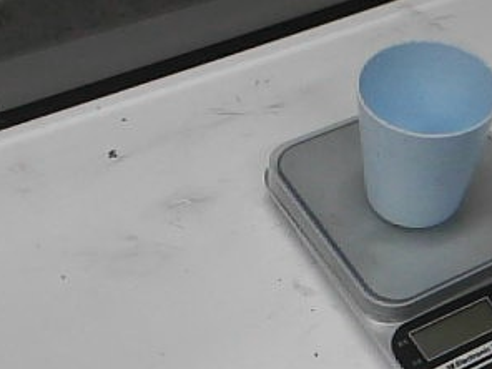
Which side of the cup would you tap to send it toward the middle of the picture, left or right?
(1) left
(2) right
2
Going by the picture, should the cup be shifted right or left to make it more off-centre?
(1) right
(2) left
1
